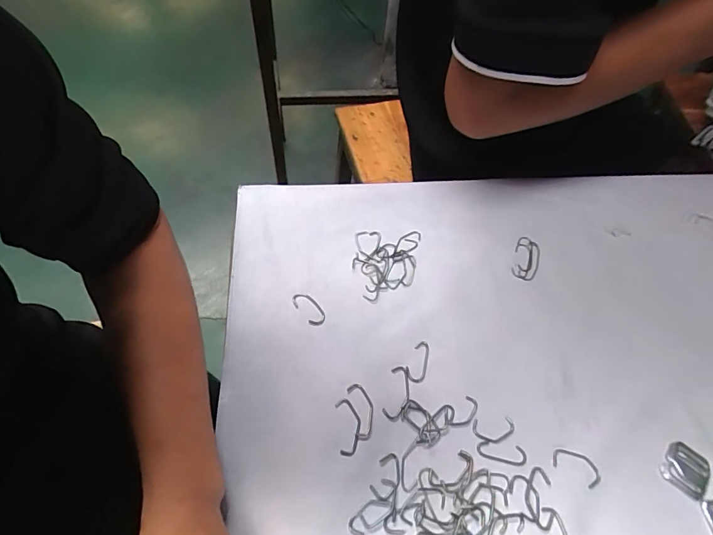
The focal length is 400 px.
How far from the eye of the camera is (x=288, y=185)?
0.43m

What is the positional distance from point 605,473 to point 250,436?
0.27m

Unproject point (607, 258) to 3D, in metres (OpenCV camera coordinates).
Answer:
(0.250, -0.009, 0.402)

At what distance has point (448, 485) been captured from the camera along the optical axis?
0.29 m

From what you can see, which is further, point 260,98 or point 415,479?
point 260,98

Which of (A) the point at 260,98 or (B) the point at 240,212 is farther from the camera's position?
(A) the point at 260,98

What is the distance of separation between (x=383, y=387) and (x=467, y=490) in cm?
9.3

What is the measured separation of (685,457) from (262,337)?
0.35 metres

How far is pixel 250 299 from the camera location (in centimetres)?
35.8

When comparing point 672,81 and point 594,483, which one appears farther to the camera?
point 672,81

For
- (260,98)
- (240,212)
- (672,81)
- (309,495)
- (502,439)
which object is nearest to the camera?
(309,495)

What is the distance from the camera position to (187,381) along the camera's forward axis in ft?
0.90

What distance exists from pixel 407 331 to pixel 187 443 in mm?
187

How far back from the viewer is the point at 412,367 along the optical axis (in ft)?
1.10

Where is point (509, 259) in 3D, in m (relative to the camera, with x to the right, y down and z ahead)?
(0.150, -0.008, 0.396)

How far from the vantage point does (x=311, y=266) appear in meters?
0.38

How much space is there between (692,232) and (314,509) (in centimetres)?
46.4

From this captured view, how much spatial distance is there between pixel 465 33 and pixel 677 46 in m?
0.17

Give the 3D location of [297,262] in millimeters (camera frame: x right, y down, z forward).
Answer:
(-57, -5, 384)

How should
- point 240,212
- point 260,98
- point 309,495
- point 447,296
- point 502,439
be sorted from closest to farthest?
1. point 309,495
2. point 502,439
3. point 447,296
4. point 240,212
5. point 260,98

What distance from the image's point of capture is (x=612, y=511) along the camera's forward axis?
29.0 cm

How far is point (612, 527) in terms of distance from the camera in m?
0.28

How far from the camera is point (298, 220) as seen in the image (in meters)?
0.41
